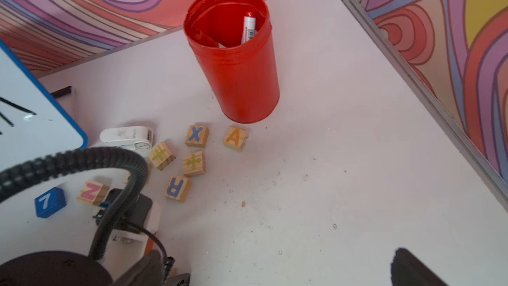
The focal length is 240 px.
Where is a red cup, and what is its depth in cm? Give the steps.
Location: (238, 68)
Edge pixels: (201, 68), (272, 42)
Apparent size = √((272 − 201)² + (68 − 42)²) = 76 px
Actual size ≈ 9.4 cm
Distance = focal length × actual size / apparent size = 240 × 9.4 / 76 = 29.7 cm
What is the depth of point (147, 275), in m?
0.084
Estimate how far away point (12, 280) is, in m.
0.121
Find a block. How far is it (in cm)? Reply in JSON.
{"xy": [50, 201], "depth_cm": 34.9}
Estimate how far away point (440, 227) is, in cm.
30.6
